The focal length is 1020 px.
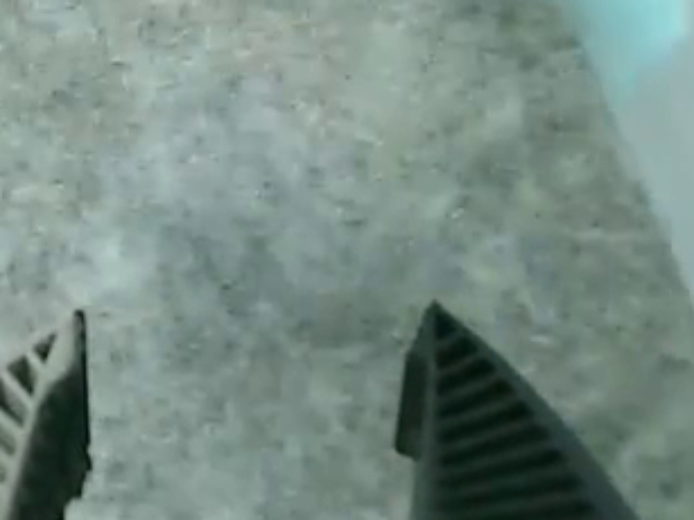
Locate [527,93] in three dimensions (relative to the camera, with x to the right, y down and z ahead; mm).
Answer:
(28, -26, 166)

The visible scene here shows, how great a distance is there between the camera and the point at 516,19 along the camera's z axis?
167 millimetres

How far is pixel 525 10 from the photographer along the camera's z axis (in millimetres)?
167

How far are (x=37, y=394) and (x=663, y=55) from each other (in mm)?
112

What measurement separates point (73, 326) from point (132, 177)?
0.138ft

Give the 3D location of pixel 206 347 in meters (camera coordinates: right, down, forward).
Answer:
(-0.022, 0.014, 0.158)

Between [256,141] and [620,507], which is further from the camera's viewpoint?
[256,141]

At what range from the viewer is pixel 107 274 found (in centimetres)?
15.8

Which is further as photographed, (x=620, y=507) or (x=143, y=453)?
(x=143, y=453)

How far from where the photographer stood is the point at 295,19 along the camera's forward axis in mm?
163

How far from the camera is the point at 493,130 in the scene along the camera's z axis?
0.165m

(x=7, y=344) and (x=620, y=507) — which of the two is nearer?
(x=620, y=507)

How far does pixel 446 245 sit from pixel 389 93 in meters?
0.026

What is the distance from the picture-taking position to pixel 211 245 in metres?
0.160

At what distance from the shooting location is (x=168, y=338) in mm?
158

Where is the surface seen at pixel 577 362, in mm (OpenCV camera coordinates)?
(35, 16, 164)

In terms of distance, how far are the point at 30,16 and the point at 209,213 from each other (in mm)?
43

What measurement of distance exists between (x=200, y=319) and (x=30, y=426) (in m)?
0.055

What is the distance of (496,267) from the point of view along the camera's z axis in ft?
0.537

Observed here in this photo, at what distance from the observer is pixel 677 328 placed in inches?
6.53
